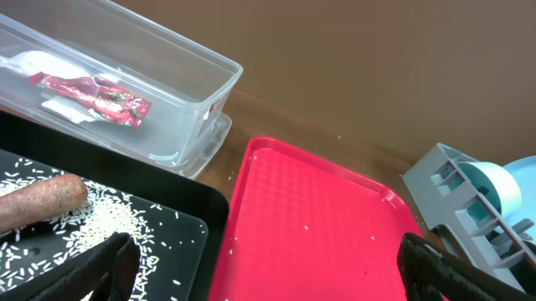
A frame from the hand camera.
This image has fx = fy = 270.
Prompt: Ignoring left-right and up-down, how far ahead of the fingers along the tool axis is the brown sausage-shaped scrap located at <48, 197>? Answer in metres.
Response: 0.101 metres

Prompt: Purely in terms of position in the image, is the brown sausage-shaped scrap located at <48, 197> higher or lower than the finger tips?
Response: Higher

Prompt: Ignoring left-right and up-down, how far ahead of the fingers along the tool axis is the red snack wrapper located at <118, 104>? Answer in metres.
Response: 0.214 metres

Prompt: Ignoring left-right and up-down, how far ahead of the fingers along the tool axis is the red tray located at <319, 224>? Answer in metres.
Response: 0.211 metres

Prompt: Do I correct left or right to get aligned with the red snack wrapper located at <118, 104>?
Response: Left

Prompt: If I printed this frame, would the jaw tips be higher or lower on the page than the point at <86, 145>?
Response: Lower

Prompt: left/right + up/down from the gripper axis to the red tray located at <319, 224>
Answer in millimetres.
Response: 68 millimetres to the right, then 174 millimetres down

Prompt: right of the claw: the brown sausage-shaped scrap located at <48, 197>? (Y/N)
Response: N

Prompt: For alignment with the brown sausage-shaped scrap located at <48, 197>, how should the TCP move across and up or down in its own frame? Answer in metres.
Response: 0.171 metres to the left, then 0.053 metres down

